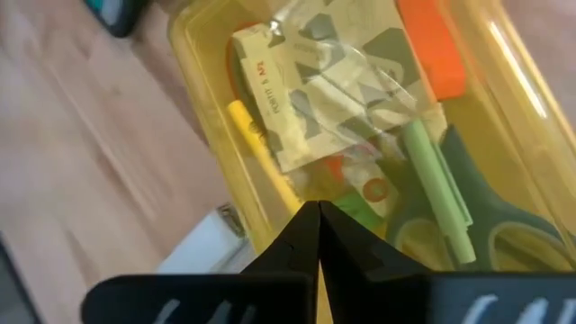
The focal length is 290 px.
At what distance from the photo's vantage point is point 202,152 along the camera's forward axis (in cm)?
20.2

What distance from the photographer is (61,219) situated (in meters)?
0.29

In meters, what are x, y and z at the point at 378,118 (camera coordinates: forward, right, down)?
(0.126, 0.037, -0.019)

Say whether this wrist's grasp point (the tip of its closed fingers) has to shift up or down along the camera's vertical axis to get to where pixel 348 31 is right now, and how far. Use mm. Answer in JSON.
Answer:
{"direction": "up", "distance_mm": 76}

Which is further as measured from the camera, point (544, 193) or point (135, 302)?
point (544, 193)

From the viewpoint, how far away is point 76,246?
28.4 cm

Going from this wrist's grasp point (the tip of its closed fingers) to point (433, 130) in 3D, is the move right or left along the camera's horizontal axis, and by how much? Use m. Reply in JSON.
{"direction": "right", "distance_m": 0.046}

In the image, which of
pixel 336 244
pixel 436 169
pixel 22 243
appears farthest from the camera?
pixel 22 243

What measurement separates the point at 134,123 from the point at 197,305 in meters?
0.23

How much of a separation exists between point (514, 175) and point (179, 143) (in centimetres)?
19.9

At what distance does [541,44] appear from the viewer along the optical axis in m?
0.12

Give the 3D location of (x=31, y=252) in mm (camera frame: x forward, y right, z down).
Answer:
(326, -297, 103)

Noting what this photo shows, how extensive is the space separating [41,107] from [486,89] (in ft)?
1.24

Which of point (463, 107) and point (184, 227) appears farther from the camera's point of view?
point (184, 227)

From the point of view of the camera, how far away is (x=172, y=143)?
214 millimetres

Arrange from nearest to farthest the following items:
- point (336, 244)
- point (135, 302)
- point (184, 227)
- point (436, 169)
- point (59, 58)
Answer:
point (135, 302) < point (336, 244) < point (436, 169) < point (184, 227) < point (59, 58)

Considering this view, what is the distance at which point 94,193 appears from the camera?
26.3 centimetres

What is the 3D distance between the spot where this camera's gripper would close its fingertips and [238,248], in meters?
0.07

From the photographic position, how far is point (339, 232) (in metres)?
0.08

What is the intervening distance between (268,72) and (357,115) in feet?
0.15

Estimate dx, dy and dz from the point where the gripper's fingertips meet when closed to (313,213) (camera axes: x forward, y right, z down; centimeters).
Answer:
(-1.9, -0.4, -0.2)

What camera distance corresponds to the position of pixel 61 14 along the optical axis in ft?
0.87

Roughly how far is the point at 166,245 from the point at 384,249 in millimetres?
205

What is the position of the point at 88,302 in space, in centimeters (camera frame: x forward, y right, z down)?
(3.5, -2.5, 1.7)

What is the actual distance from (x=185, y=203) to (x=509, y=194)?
194 mm

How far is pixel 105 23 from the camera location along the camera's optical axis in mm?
216
